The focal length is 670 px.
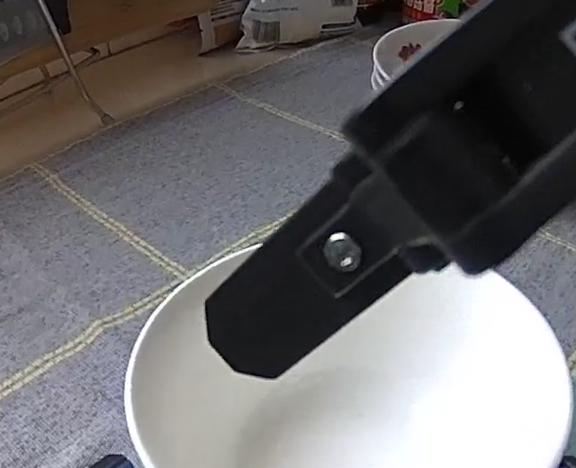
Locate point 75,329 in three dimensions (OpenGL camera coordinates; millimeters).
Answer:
(-91, -39, -275)

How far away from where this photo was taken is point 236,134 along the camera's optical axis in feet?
1.35

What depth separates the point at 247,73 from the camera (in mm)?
492

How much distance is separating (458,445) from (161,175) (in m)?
0.26

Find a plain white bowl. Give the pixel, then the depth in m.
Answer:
(350, 421), 0.179 m

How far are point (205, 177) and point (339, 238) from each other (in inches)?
11.30

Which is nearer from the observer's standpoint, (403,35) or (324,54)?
(403,35)

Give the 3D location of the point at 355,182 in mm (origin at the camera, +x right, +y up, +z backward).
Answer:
(9, 7, -87)

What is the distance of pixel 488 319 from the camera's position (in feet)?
0.56

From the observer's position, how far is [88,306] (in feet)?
0.94

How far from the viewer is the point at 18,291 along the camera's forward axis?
0.968 feet

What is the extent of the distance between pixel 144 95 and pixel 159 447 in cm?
36.7

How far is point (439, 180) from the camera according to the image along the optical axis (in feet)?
0.20

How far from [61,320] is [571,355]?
217 millimetres

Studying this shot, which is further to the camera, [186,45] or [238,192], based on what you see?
[186,45]

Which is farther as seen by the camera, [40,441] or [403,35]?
[403,35]

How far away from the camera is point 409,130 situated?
0.199 ft

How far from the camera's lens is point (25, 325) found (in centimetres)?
27.7
